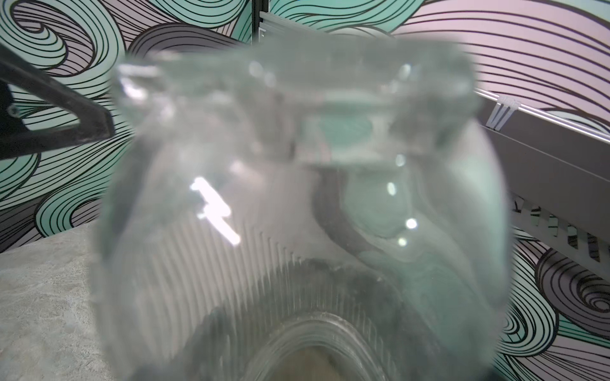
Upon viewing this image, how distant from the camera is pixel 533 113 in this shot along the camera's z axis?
0.257 m

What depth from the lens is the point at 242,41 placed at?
0.547m

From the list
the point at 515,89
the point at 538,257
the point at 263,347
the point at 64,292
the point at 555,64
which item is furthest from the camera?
the point at 64,292

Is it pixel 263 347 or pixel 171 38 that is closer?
pixel 263 347

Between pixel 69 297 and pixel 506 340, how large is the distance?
2.513 feet

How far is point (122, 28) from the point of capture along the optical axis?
39.6cm

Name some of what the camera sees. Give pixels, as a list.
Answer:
- clear ribbed glass jar [297, 197]

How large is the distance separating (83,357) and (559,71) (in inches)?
27.88

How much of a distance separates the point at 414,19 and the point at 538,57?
162 mm

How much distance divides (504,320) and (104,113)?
590 millimetres

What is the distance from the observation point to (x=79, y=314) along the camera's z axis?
346mm

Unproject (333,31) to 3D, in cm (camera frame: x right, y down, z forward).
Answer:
(4.5, -28.5, 41.8)

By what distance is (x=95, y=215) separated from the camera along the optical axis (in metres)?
0.522

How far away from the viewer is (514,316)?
1.197ft

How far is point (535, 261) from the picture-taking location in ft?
1.050

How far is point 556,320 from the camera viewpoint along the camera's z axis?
1.066 ft

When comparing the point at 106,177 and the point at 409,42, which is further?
the point at 106,177

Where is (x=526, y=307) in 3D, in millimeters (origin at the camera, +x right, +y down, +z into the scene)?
(351, 182, 347)
